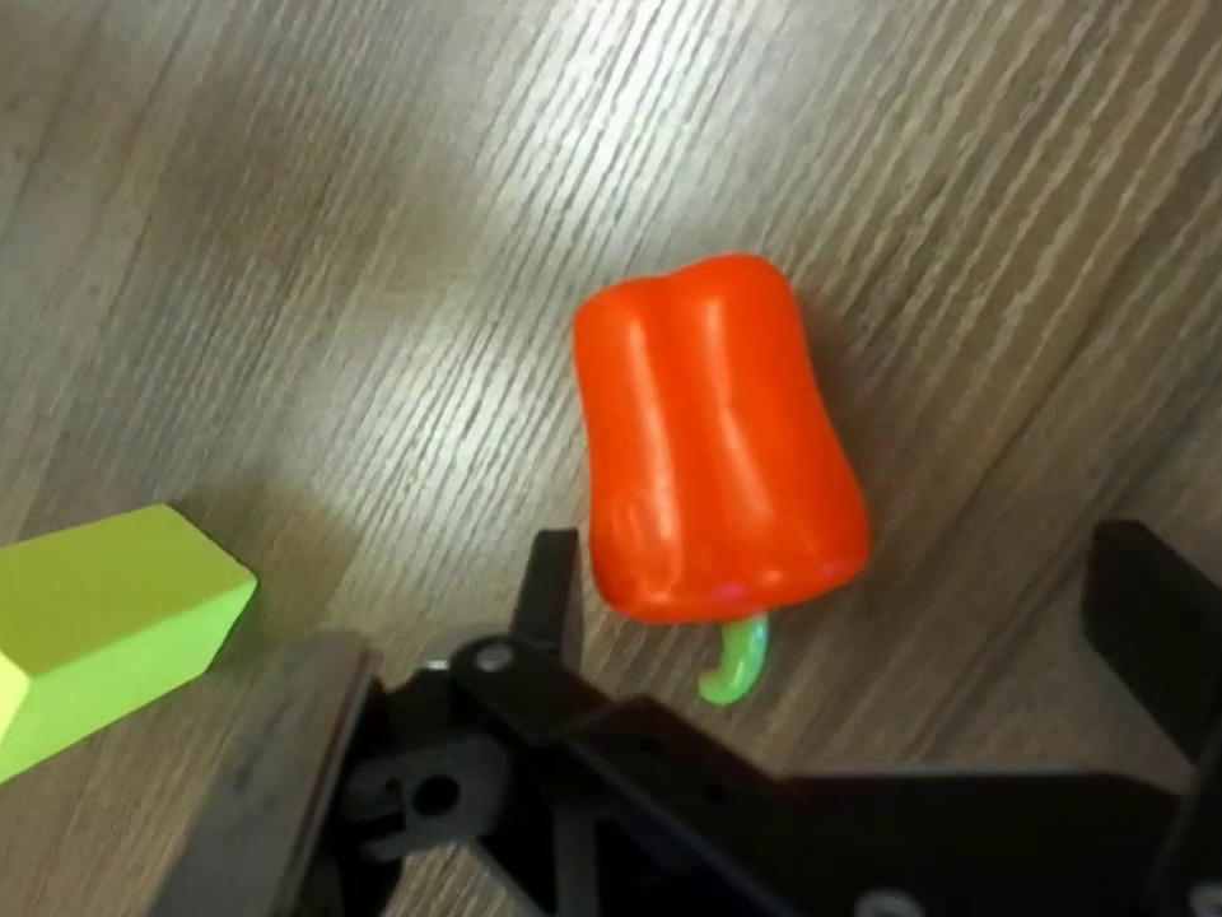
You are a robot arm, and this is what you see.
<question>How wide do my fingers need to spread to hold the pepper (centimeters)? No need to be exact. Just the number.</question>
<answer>4</answer>
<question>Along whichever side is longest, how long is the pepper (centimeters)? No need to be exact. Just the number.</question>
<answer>7</answer>
